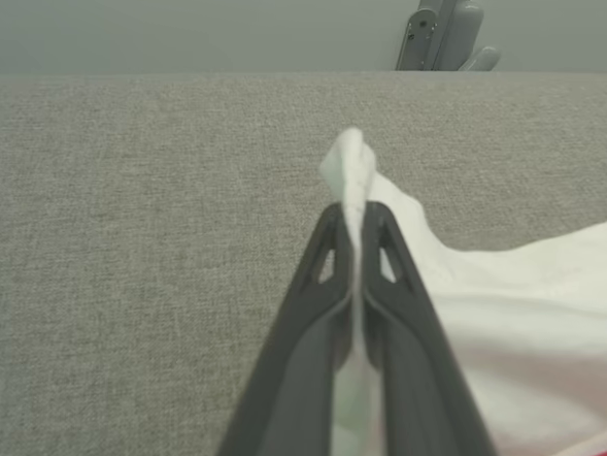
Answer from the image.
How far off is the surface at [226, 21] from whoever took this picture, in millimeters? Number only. 539
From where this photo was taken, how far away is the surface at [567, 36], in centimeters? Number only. 63.3
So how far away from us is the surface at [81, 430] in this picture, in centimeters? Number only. 14.4
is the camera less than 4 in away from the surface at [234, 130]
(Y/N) N.
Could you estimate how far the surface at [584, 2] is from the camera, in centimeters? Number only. 59.3
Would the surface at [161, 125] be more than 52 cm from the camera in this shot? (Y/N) N.
